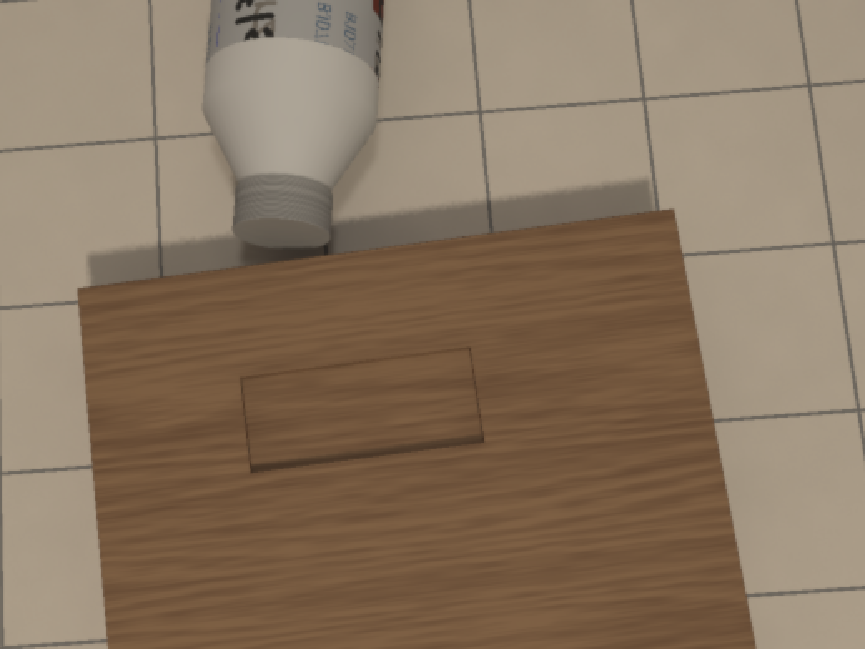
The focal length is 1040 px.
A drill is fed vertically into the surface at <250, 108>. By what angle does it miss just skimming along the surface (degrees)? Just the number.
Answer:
53
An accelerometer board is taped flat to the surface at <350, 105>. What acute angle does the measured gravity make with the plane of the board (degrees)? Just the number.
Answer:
33
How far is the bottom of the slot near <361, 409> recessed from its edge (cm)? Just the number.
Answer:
0.4
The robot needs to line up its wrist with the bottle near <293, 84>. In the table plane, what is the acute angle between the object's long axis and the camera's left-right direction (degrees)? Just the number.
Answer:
88
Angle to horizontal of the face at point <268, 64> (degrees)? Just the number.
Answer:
8
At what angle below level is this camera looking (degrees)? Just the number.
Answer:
76
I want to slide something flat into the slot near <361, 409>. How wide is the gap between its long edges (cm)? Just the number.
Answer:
2.9
